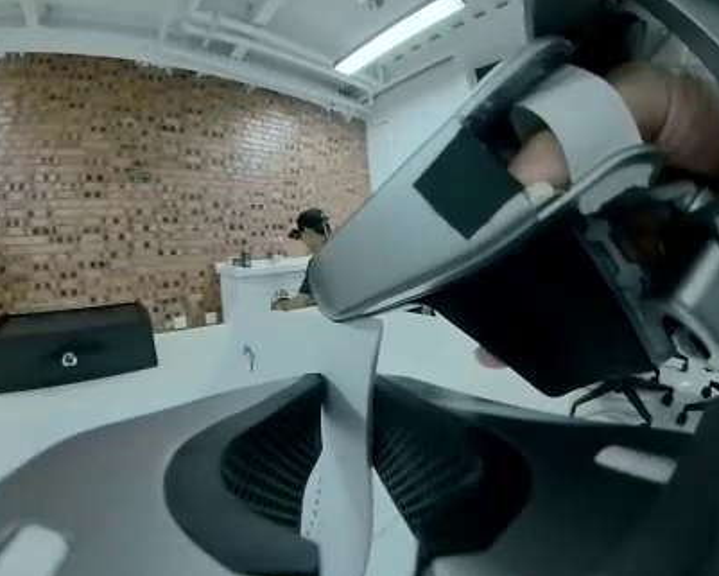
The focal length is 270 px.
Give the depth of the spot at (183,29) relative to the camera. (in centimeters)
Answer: 129.4 cm.
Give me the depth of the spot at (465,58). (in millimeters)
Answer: 1925 mm.
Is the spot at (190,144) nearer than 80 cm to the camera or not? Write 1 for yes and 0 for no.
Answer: 0
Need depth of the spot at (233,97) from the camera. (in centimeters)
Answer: 182.0 cm.
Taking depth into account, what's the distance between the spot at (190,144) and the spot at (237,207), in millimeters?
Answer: 630 mm.
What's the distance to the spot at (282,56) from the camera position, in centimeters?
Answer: 172.8 cm.
